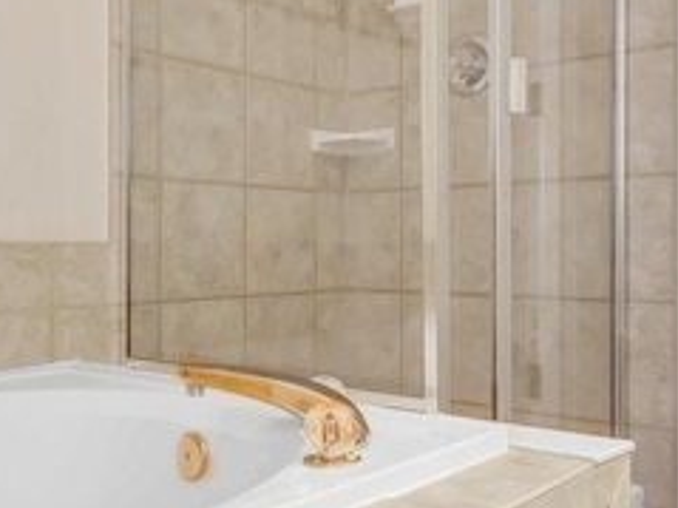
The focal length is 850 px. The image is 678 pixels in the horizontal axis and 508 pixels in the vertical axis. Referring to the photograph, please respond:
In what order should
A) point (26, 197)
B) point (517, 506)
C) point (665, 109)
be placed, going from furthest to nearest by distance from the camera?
1. point (665, 109)
2. point (26, 197)
3. point (517, 506)

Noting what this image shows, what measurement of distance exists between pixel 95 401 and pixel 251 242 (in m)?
0.79

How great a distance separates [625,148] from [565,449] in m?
1.16

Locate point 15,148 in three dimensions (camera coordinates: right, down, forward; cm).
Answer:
(-66, -21, 166)

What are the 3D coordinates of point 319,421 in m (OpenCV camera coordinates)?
(-0.03, 0.20, 1.01)

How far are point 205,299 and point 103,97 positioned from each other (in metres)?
0.52

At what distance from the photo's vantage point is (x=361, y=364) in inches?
76.1

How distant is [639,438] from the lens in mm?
2089

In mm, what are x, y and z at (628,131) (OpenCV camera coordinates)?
(676, -290, 2092)

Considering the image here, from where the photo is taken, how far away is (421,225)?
166 centimetres

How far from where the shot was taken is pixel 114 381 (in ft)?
4.99

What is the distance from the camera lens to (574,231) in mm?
2033

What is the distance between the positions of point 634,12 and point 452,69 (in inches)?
26.4

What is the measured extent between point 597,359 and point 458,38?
0.87 meters

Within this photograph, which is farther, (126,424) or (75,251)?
(75,251)

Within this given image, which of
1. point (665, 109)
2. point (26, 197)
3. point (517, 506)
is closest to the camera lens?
point (517, 506)

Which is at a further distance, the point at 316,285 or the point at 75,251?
the point at 316,285

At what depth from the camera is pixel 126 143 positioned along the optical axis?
1889 millimetres

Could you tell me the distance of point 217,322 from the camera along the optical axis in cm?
200

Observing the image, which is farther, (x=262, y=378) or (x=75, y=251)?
(x=75, y=251)

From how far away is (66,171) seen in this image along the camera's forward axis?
5.78ft

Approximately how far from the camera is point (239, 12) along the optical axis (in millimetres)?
2096

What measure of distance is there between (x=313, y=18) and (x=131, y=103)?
1.81 ft
